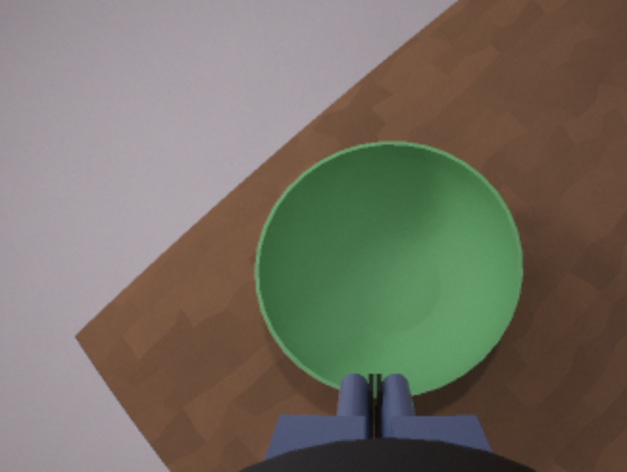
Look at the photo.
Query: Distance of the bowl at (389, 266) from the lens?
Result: 48.4 cm
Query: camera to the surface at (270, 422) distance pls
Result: 46.1 cm
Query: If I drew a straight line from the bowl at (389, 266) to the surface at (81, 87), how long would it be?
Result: 140.4 cm
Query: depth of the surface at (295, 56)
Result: 149.7 cm
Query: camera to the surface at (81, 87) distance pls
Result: 160.3 cm
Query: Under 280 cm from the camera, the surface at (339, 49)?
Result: yes
